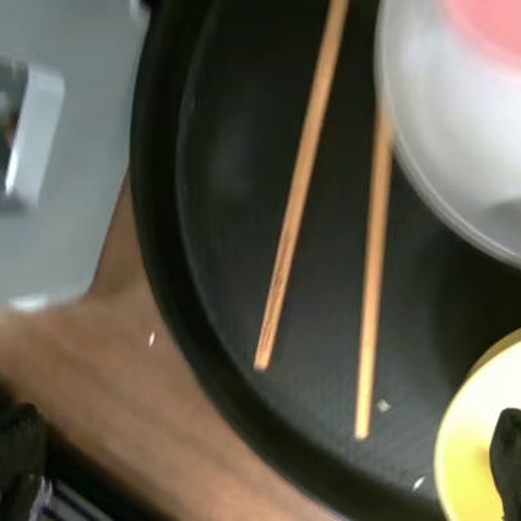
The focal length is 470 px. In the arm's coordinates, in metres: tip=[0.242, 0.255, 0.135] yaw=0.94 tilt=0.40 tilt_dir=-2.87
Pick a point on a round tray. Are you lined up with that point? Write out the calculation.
Round tray: pixel (229, 57)
Spot straight below the gripper: (359, 281)
Offset right in the image ≈ -0.067 m
Offset up in the image ≈ 0.107 m
Image right, in the arm's axes = (cos(yaw), sin(yaw)) = (cos(0.94), sin(0.94)) = (0.590, 0.808)
Image up, in the arm's axes = (-sin(yaw), cos(yaw)) = (-0.808, 0.590)
Move = offset right × image right + offset up × image up = -0.067 × (0.590, 0.808) + 0.107 × (-0.808, 0.590) = (-0.126, 0.009) m
New position = tip + move = (0.242, 0.255) + (-0.126, 0.009) = (0.116, 0.264) m
Distance to move = √((-0.126)² + 0.009²) = 0.126 m
Lined up (within 0.02 m)? 0.126 ≥ 0.02, so no
